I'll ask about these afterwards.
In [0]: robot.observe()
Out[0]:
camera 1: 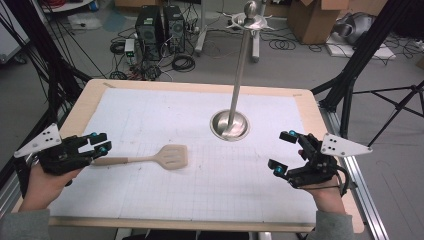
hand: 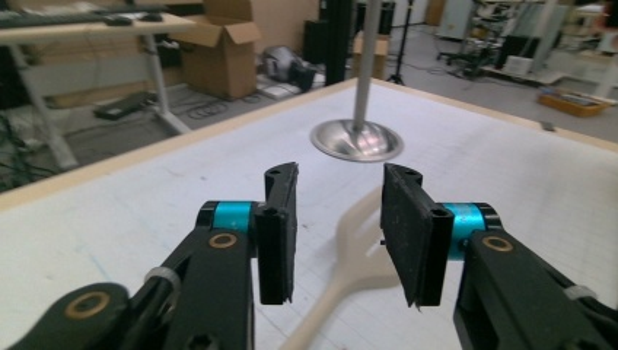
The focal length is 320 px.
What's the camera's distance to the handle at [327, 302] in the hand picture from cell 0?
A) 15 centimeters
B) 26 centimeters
B
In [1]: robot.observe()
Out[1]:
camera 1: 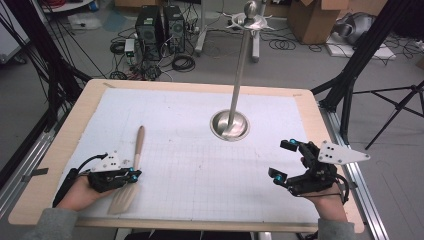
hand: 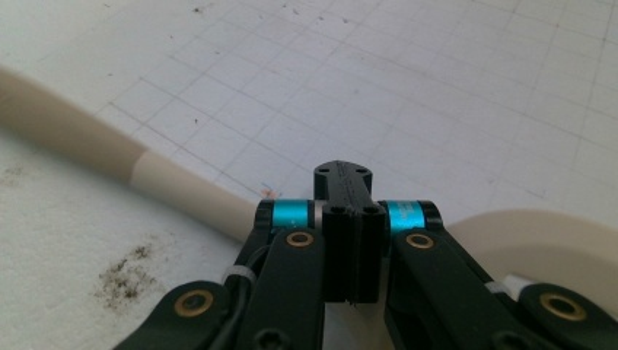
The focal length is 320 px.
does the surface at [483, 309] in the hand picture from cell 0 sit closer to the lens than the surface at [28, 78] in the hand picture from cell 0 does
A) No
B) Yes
B
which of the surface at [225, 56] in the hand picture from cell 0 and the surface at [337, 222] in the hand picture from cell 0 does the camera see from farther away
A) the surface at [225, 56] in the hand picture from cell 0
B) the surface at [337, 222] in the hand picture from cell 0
A
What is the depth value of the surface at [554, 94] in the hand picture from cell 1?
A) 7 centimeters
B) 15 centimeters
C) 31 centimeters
B
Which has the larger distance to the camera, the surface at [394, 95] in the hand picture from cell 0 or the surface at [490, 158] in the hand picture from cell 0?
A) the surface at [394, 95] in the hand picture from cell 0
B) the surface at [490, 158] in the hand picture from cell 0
A
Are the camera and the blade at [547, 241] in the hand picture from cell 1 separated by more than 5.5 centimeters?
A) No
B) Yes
B
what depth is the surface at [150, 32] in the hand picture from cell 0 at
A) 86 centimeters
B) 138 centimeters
B
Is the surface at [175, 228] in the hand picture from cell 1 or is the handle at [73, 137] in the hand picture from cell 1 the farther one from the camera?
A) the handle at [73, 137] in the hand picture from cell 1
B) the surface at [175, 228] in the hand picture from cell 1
A
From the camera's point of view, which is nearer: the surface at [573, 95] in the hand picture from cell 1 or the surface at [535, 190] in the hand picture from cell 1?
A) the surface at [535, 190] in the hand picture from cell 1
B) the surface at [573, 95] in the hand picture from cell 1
A
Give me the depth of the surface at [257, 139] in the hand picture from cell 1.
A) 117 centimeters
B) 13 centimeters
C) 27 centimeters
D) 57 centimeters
B
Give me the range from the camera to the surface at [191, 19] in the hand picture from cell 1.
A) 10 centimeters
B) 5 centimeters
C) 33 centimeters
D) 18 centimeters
D
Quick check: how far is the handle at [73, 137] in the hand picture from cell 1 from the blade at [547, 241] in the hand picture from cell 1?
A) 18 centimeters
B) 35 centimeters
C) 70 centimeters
A
